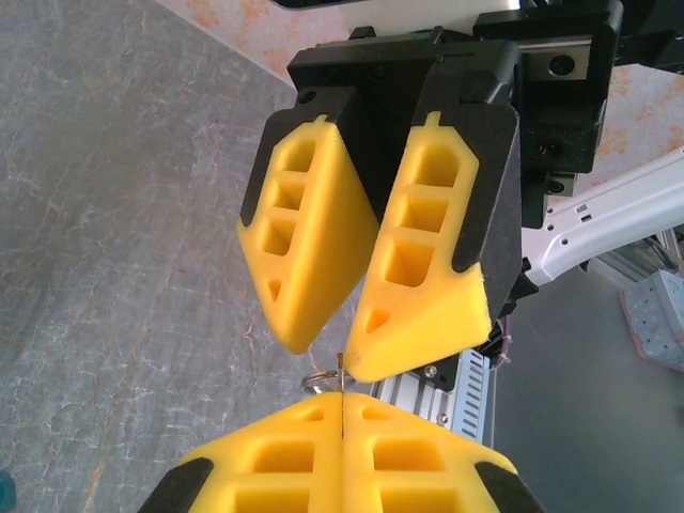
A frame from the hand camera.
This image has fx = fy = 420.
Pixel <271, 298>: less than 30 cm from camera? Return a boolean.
true
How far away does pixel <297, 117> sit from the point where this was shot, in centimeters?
12.7
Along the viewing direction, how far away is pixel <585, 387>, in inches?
22.7
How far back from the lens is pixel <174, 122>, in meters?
0.505
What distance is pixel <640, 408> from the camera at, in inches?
23.7
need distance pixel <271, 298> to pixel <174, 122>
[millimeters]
464
